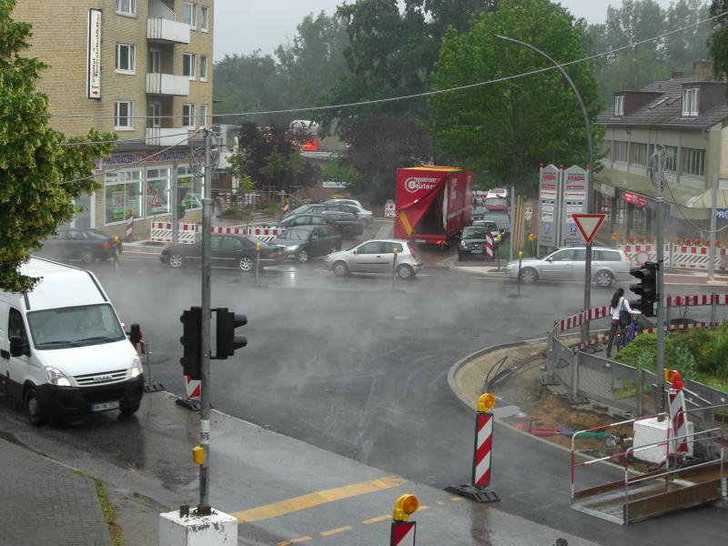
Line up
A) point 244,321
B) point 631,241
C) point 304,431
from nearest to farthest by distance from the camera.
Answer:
1. point 244,321
2. point 304,431
3. point 631,241

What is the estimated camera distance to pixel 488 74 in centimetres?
4806

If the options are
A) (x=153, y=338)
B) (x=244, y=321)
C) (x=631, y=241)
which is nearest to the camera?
(x=244, y=321)

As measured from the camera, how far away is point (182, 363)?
34.4ft

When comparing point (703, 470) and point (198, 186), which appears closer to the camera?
point (703, 470)

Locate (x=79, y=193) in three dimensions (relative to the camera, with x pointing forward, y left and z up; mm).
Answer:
(13914, 3962, 1109)

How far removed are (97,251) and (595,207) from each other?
41606mm

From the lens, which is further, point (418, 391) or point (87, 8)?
point (87, 8)

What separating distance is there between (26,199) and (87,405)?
4.92 meters

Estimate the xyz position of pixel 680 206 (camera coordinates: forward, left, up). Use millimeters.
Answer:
(43000, -13615, 2880)

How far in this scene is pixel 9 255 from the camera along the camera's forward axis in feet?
36.2

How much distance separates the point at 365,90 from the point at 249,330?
177ft

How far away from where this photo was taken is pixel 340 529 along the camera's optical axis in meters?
11.3

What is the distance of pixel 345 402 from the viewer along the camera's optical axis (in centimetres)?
1733

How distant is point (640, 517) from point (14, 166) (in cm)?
815

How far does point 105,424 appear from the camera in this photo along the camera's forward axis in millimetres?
15641

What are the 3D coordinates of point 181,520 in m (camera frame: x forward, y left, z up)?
(9.23, 1.69, -2.29)

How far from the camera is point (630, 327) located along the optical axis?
69.6ft

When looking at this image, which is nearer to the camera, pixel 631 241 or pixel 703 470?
pixel 703 470

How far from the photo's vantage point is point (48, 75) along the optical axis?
44094 millimetres

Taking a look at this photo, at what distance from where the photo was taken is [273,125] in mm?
64625

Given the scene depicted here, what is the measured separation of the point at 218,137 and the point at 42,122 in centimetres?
354

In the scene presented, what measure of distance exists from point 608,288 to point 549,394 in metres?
16.0
